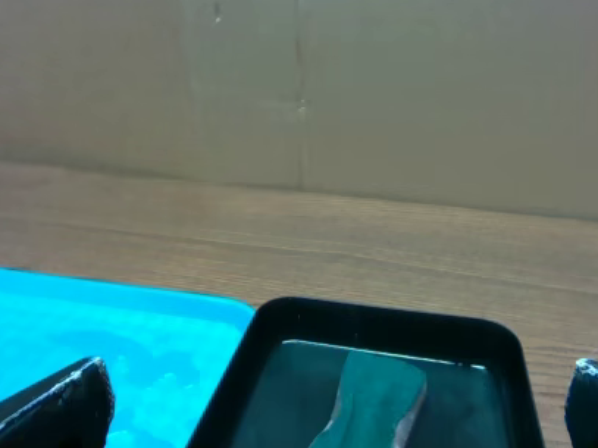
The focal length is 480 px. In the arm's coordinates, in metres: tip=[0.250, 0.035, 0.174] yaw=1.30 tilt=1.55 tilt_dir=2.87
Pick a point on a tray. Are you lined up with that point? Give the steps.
Tray: pixel (476, 438)
Going straight down, the gripper lands: below the image
Gap right in the image ≈ 0.091 m
Gap up in the image ≈ 0.136 m
Image right, in the arm's axes = (cos(yaw), sin(yaw)) = (cos(1.30), sin(1.30)) = (0.267, 0.964)
Image up, in the arm's axes = (-sin(yaw), cos(yaw)) = (-0.964, 0.267)
Move = gap right × image right + gap up × image up = 0.091 × (0.267, 0.964) + 0.136 × (-0.964, 0.267) = (-0.107, 0.124) m
Goal = tip + move = (0.250, 0.035) + (-0.107, 0.124) = (0.143, 0.159) m
Length of the move = √((-0.107)² + 0.124²) = 0.164 m
Lined up (within 0.02 m)? 0.164 ≥ 0.02, so no
